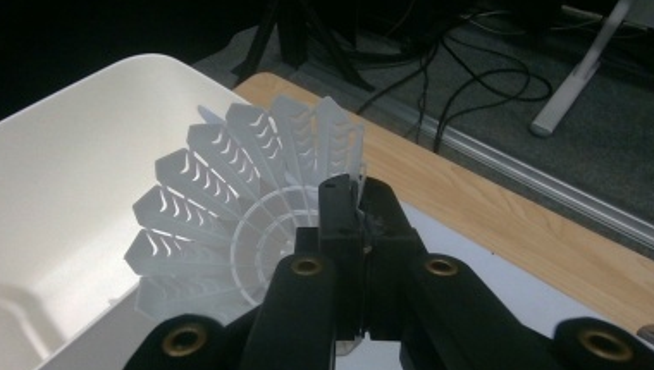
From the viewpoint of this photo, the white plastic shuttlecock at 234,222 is 0.5 ft away.
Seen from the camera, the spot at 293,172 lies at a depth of 0.6 ft.
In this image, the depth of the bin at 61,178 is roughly 1.0 ft.
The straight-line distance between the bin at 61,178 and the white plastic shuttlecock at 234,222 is 0.8 ft.
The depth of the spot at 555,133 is 4.3 ft.
